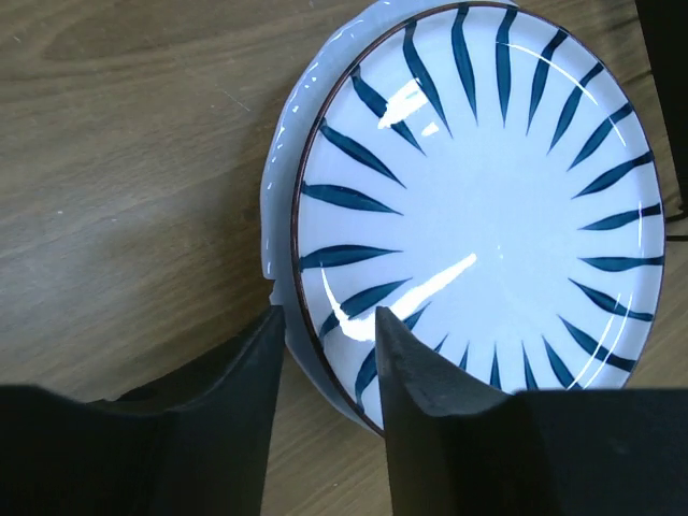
| the striped plate at [478, 215] ↔ the point at [616, 198] distance (inches) | 3.4 |
| the point at [229, 260] ↔ the point at [190, 382] distance (inches) | 4.4 |
| the point at [197, 30] ↔ the point at [643, 87] distance (inches) | 11.5 |
| the point at [454, 324] ↔ the point at [296, 405] distance (inches) | 3.4 |
| camera range to the striped plate at [478, 215] (inches) | 7.7 |
| camera depth of the point at [190, 382] (inches) | 3.2 |
